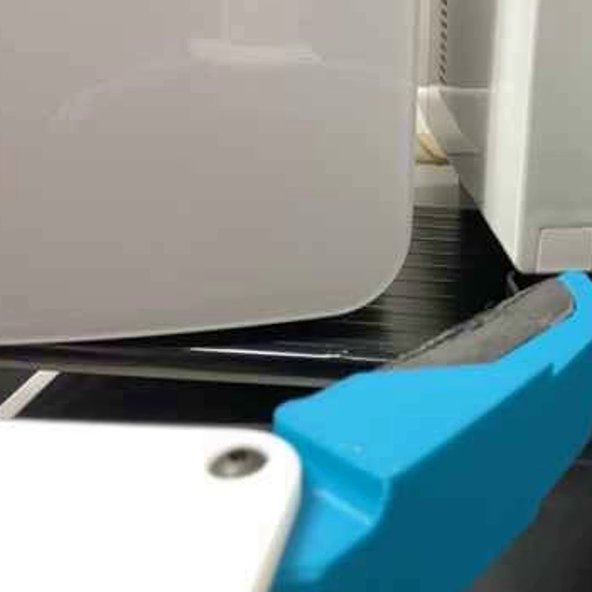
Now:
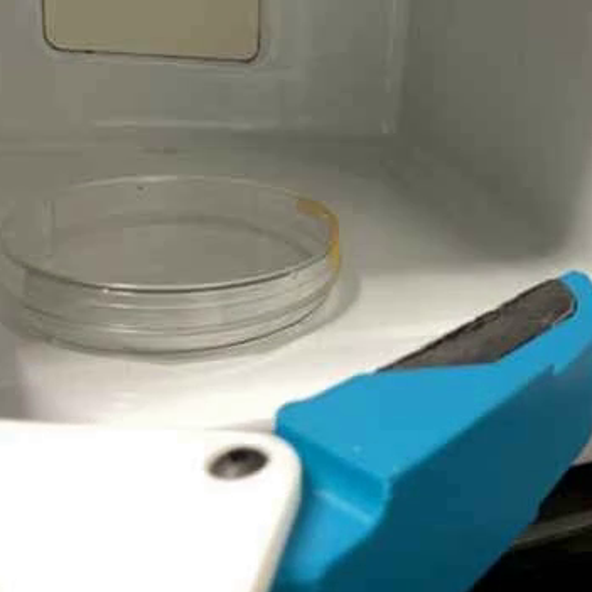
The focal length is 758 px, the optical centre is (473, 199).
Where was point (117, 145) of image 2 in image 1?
out of view
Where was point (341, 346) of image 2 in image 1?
out of view
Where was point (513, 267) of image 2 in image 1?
out of view
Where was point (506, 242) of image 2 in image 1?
out of view
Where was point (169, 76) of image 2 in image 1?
out of view
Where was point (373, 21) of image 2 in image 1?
out of view
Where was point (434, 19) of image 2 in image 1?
out of view
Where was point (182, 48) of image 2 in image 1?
out of view
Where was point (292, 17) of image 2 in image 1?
out of view
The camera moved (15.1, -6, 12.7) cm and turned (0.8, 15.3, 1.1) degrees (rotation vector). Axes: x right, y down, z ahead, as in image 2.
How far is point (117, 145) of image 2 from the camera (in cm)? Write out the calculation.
Same point in image 1: out of view, so can't triangulate
Estimated depth: about 38.1 cm
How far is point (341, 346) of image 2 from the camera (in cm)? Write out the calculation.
Same point in image 1: out of view, so can't triangulate
Estimated depth: about 21.9 cm
